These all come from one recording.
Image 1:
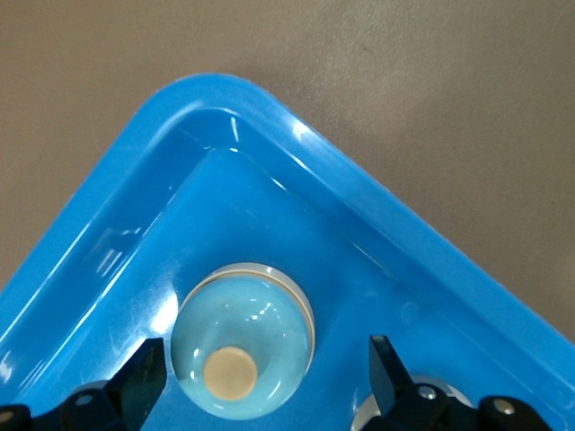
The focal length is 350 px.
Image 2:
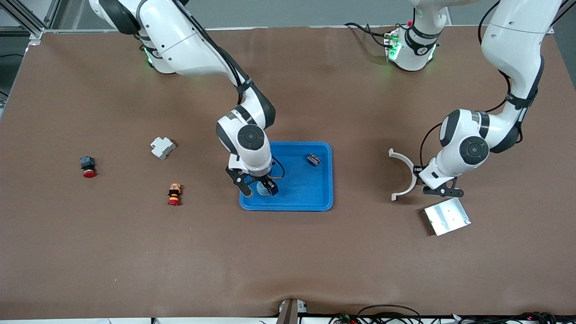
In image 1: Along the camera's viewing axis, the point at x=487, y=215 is 16.4 centimeters out.
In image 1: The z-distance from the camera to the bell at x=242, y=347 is 13.3 centimeters.
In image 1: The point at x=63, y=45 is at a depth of 16.6 centimeters.
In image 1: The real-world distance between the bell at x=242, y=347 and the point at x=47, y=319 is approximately 8.9 centimeters.
